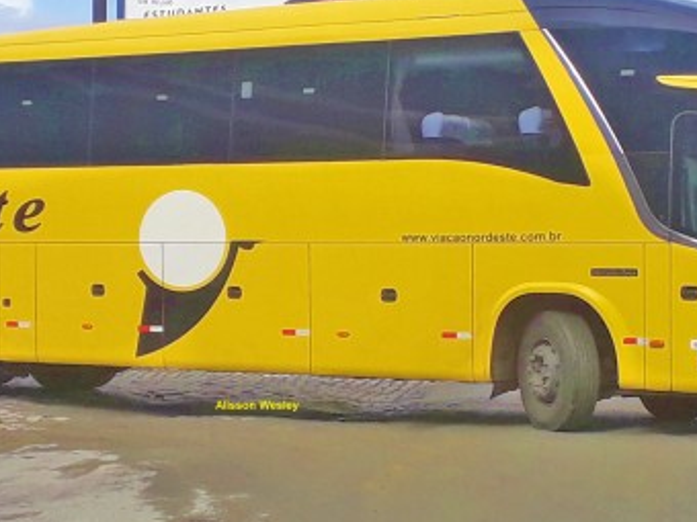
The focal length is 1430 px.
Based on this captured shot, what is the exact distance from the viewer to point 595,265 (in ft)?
41.2

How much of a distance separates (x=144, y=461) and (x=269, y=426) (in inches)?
114

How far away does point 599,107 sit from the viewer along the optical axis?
12477mm

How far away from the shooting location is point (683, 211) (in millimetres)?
12248

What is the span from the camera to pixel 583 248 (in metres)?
12.6

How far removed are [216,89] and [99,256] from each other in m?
2.24

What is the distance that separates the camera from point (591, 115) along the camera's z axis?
12483 mm

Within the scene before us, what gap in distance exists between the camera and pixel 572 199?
41.3 ft

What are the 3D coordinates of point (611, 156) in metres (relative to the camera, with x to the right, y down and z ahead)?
(2.28, -0.90, 12.43)

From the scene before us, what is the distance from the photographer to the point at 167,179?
14.6 m

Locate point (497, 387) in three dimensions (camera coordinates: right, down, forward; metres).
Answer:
(1.40, 1.20, 13.59)

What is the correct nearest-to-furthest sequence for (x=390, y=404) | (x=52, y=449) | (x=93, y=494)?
1. (x=93, y=494)
2. (x=52, y=449)
3. (x=390, y=404)

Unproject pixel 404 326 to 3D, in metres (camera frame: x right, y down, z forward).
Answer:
(0.53, 0.62, 13.49)

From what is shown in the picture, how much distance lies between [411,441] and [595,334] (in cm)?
193

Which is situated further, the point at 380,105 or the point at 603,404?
the point at 603,404

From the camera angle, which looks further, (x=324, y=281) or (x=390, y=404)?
(x=390, y=404)

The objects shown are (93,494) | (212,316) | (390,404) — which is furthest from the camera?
(390,404)

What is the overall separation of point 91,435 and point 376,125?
3956 millimetres

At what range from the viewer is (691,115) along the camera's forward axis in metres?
12.2

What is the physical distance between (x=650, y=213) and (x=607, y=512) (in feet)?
13.9

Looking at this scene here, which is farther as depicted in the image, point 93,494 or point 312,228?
point 312,228

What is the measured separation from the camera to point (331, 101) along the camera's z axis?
1370 centimetres

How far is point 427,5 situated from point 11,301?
5777 millimetres
